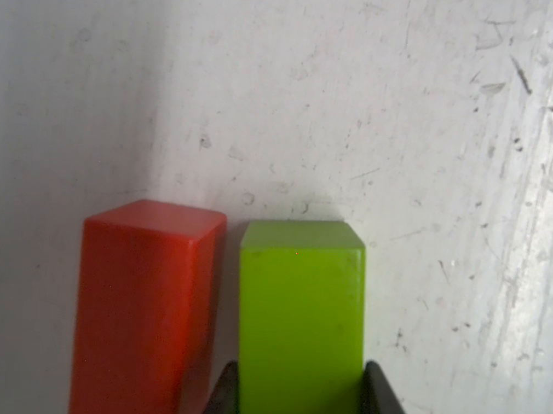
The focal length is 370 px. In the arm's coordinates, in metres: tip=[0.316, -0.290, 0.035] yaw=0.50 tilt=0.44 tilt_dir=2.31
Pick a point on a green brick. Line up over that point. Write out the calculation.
Green brick: pixel (300, 260)
Going straight down, the gripper lands at: (301, 375)
Offset right in the picture ~ 0.001 m
Offset up in the picture ~ 0.031 m
Picture right, in the arm's axes = (cos(yaw), sin(yaw)) = (cos(0.50), sin(0.50)) = (0.878, 0.479)
Picture up, in the arm's axes = (-sin(yaw), cos(yaw)) = (-0.479, 0.878)
Move = offset right * picture right + offset up * picture up = 0.001 * (0.878, 0.479) + 0.031 * (-0.479, 0.878) = (-0.014, 0.028) m
Goal = tip + move = (0.316, -0.290) + (-0.014, 0.028) = (0.302, -0.262) m
Distance to move = sqrt((-0.014)**2 + 0.028**2) = 0.031 m
Lined up to begin with (within 0.02 m)? 0.031 >= 0.02, so no
